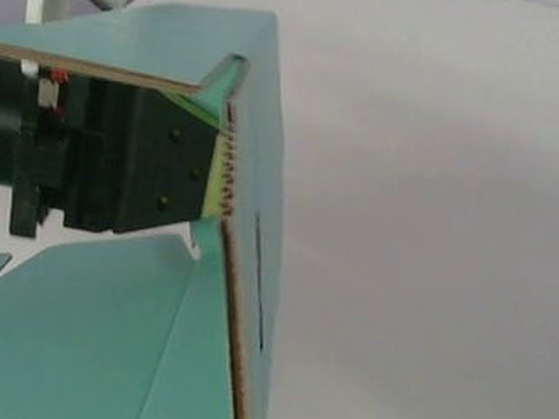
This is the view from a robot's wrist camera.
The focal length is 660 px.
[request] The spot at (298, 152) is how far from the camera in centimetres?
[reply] Maybe 53.1 cm.
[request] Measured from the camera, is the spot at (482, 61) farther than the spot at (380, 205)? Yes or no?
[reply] Yes.
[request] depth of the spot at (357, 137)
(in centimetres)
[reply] The spot at (357, 137) sits about 53.0 cm away.
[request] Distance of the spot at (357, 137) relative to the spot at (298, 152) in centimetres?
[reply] 4.8 cm or so.
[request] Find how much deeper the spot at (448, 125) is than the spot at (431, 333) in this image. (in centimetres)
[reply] The spot at (448, 125) sits 12.4 cm further back.
